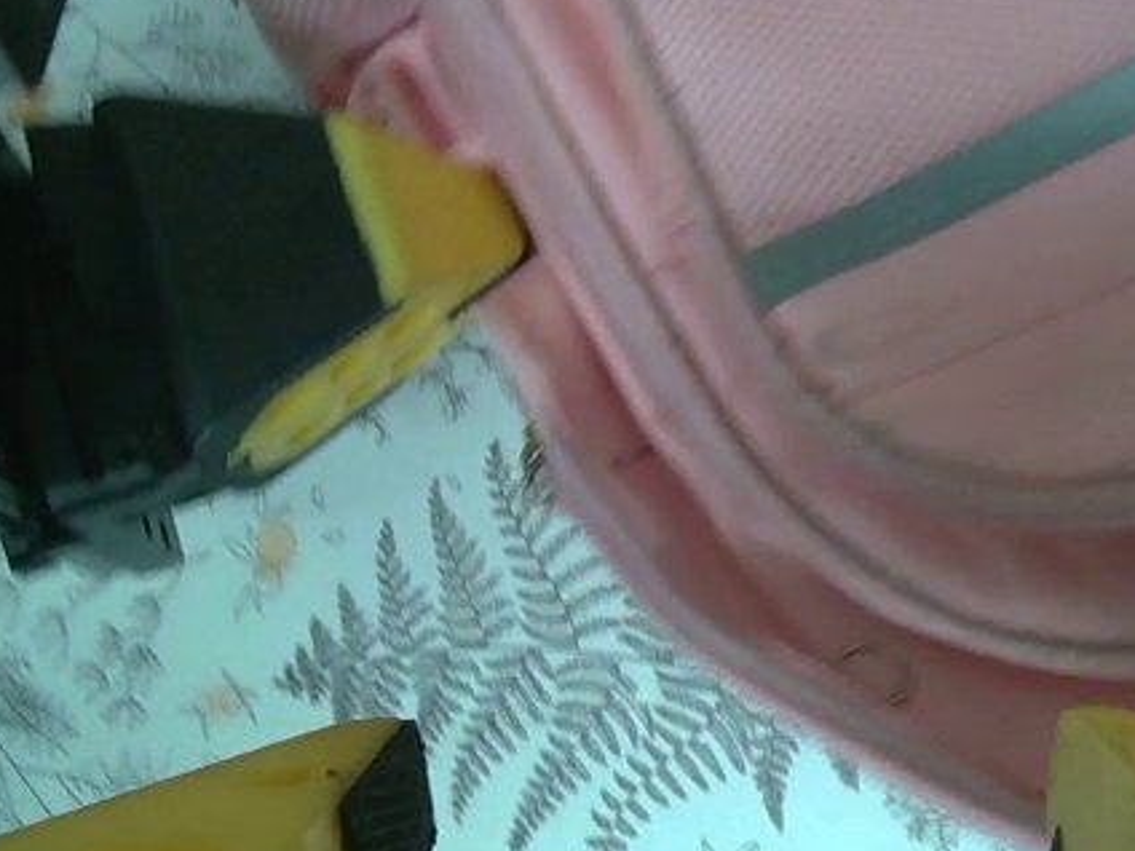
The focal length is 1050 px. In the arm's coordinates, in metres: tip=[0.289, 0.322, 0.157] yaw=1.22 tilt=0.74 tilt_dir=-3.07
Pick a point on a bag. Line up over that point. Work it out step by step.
Bag: pixel (1026, 132)
Going straight down, the gripper lands at: (916, 686)
Gap right in the picture: about 0.027 m
Gap up in the picture: about 0.084 m
Picture right, in the arm's axes = (cos(yaw), sin(yaw)) = (cos(1.22), sin(1.22)) = (0.344, 0.939)
Picture up, in the arm's axes = (-sin(yaw), cos(yaw)) = (-0.939, 0.344)
Move = gap right * picture right + gap up * picture up = 0.027 * (0.344, 0.939) + 0.084 * (-0.939, 0.344) = (-0.070, 0.054) m
Goal = tip + move = (0.289, 0.322) + (-0.070, 0.054) = (0.219, 0.376) m
Length of the move = sqrt((-0.070)^2 + 0.054^2) = 0.088 m
Lined up before moving (within 0.02 m)? 0.088 >= 0.02, so no
